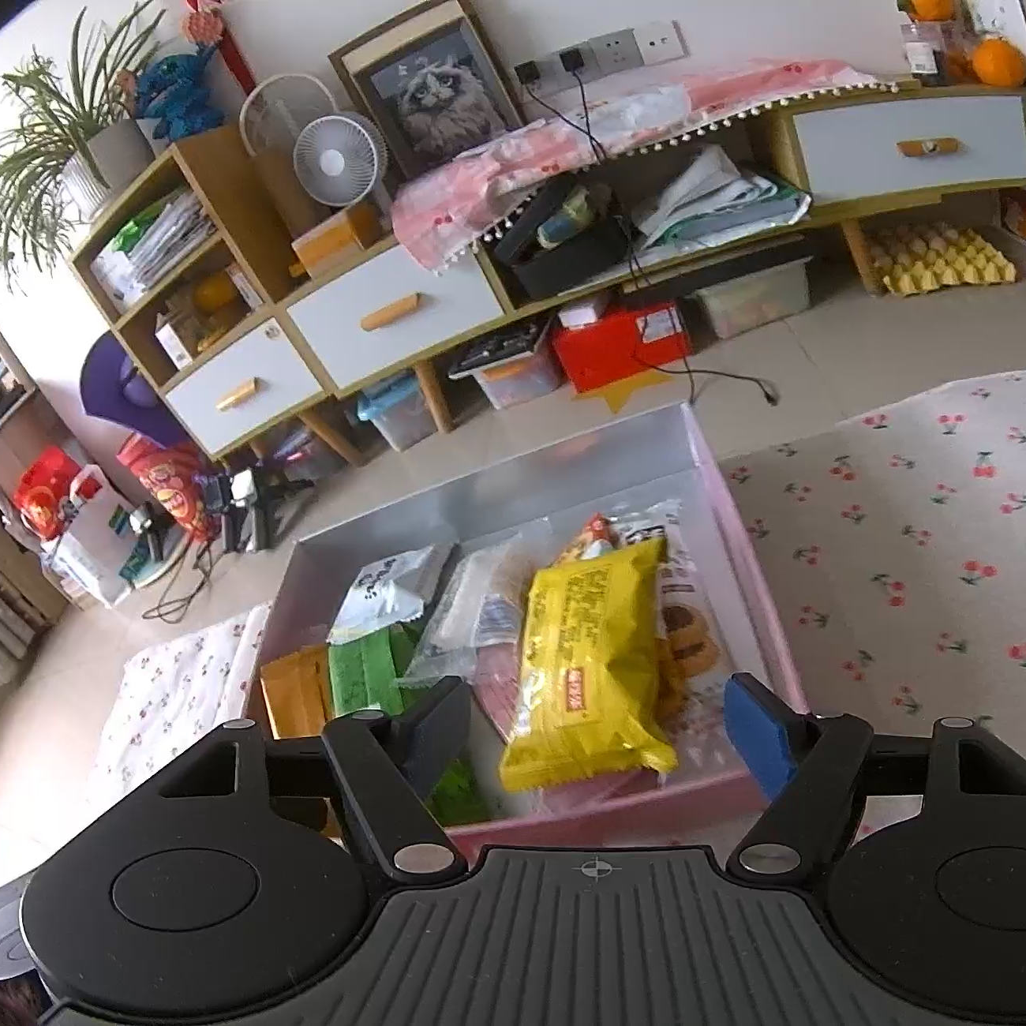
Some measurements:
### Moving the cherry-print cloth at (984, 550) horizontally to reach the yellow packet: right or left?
left

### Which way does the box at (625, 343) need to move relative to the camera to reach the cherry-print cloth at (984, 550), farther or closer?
closer

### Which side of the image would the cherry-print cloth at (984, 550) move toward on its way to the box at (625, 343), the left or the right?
left

